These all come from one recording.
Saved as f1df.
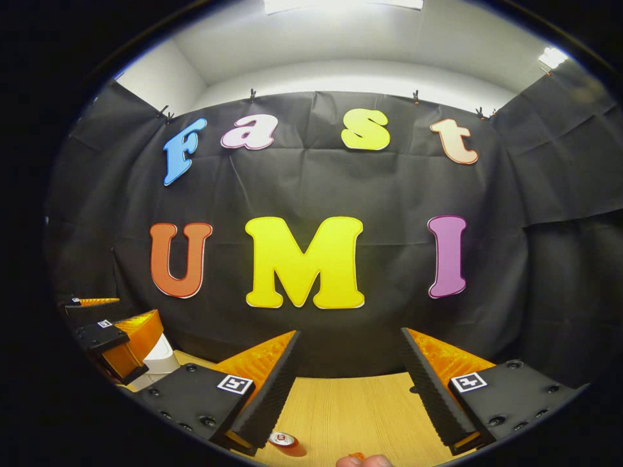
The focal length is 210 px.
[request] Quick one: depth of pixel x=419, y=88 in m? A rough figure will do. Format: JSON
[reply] {"result_m": 0.81}
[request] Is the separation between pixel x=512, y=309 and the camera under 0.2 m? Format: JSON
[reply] {"result": false}
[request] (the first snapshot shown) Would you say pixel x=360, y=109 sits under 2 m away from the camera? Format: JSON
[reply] {"result": true}
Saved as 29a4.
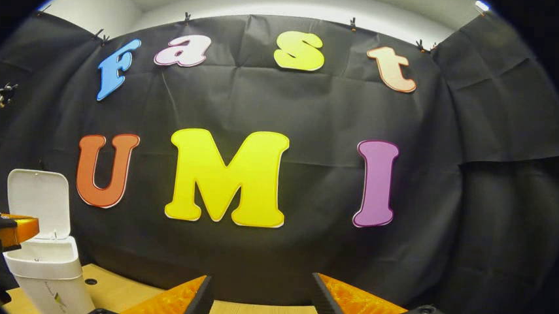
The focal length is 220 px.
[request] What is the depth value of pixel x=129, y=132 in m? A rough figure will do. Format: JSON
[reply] {"result_m": 0.57}
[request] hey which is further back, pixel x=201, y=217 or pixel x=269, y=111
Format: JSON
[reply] {"result": "pixel x=269, y=111"}
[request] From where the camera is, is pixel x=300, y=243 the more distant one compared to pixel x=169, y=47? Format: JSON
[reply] {"result": false}
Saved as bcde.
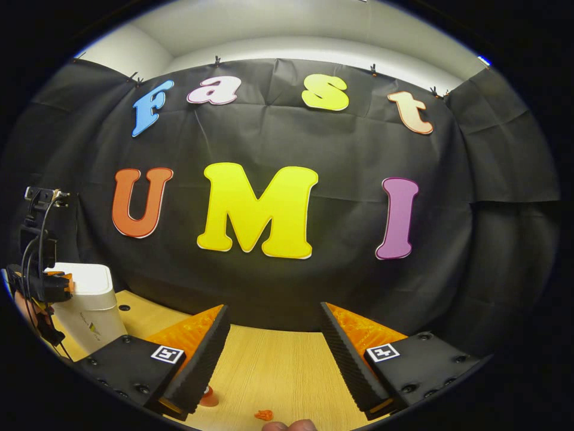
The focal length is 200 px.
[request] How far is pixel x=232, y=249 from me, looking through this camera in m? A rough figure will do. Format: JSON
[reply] {"result_m": 0.54}
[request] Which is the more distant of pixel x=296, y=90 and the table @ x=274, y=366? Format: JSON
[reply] {"result": "pixel x=296, y=90"}
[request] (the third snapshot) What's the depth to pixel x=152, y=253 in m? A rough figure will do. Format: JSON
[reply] {"result_m": 0.53}
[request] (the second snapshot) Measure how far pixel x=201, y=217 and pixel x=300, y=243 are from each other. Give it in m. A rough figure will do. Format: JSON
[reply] {"result_m": 0.30}
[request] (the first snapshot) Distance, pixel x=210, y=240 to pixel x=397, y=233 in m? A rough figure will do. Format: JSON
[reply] {"result_m": 0.59}
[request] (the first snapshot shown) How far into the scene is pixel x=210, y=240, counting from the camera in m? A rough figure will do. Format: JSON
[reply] {"result_m": 0.61}
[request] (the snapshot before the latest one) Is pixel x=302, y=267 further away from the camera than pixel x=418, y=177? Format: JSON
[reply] {"result": false}
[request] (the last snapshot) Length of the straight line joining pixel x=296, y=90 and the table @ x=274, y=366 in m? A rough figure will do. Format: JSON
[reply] {"result_m": 1.13}
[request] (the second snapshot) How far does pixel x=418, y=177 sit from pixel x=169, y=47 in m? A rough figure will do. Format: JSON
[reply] {"result_m": 1.13}
